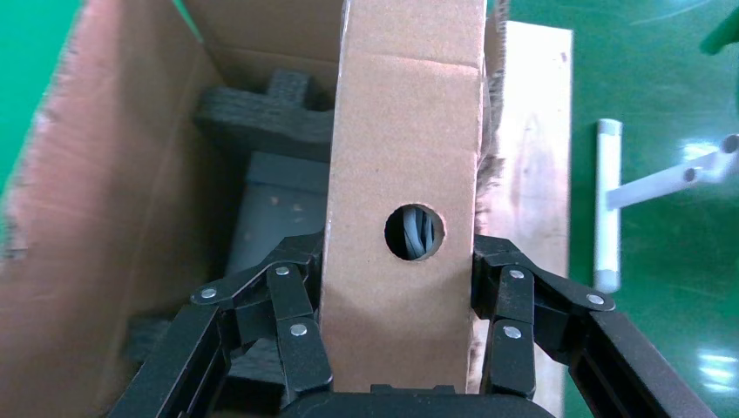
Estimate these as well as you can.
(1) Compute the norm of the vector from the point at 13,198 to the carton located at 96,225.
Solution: They're about 7.7 centimetres apart.
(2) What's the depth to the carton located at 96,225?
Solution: That's 31.6 centimetres.
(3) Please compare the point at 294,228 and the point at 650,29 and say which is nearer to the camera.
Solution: The nearer one is the point at 294,228.
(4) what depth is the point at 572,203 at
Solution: Estimated at 110.5 centimetres.
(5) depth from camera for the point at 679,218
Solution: The depth is 116.8 centimetres.
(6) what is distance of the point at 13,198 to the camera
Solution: It's about 24.1 centimetres away.
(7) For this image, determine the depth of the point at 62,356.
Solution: Looks like 29.9 centimetres.
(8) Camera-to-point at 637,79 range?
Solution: About 115.5 centimetres from the camera.
